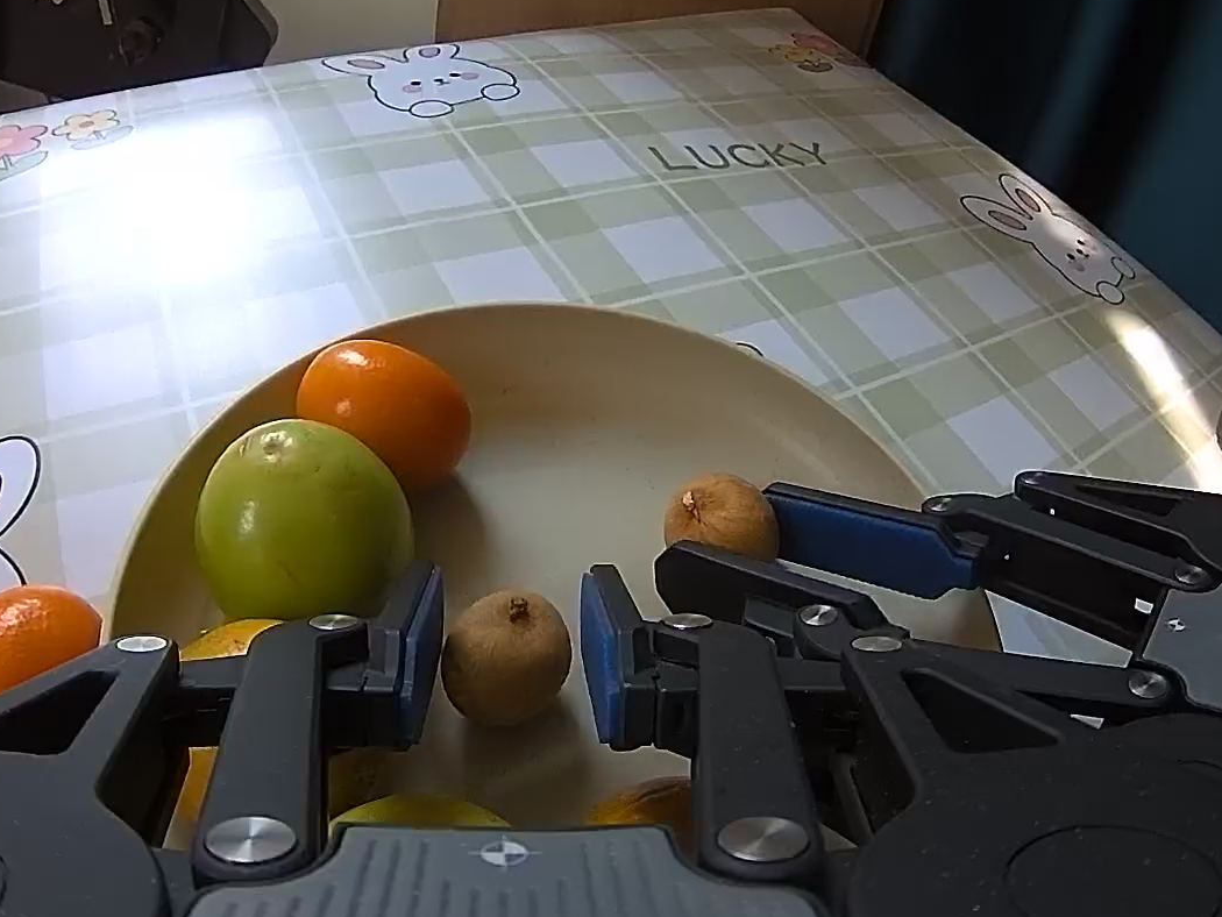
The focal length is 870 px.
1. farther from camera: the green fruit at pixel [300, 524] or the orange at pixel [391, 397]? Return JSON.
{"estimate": "orange"}
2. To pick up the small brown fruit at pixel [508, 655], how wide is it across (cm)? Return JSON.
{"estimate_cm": 2.5}
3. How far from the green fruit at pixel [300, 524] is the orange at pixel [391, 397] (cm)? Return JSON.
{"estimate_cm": 4.5}
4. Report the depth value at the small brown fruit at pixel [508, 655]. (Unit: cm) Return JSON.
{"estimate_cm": 14.6}
